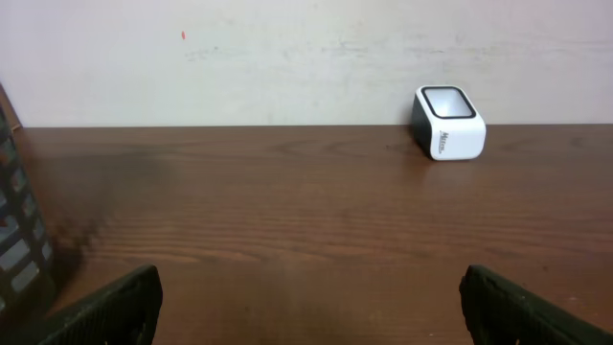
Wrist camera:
Please say distance from gripper finger tip until the scanner. Report lengths in centimetres.

My estimate: 44 cm.

